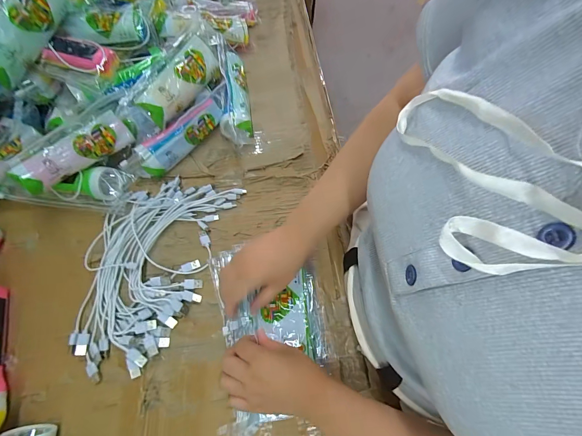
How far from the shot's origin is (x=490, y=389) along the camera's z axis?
145 mm

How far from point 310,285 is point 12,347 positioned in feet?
1.394

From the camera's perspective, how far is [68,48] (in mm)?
475

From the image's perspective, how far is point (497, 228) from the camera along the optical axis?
5.51 inches

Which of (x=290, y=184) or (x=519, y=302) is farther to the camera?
(x=290, y=184)

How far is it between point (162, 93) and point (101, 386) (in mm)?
435

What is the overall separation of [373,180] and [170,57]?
1.448 feet

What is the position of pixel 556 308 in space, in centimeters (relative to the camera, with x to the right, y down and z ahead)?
(11.3, 3.8, 12.6)

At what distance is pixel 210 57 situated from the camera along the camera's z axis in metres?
0.530

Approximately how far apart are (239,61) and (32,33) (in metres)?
0.312

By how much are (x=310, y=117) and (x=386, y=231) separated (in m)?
0.416

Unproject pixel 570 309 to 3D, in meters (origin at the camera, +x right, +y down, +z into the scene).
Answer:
(0.115, 0.038, 0.122)

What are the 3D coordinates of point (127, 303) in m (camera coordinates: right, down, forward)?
(-0.237, 0.124, 0.430)

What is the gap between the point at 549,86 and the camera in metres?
0.130

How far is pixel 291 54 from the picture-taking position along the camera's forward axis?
0.636m

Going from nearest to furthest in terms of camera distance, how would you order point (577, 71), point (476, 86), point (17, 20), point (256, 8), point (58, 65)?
point (577, 71)
point (476, 86)
point (17, 20)
point (58, 65)
point (256, 8)

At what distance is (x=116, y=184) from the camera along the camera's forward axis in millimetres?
478

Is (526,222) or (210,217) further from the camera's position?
(210,217)

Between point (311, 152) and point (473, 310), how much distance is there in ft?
1.386

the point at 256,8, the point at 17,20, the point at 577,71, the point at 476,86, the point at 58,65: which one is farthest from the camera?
the point at 256,8

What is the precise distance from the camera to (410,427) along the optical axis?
28.6 centimetres

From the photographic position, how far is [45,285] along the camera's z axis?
459 mm

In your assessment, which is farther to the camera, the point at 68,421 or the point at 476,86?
the point at 68,421
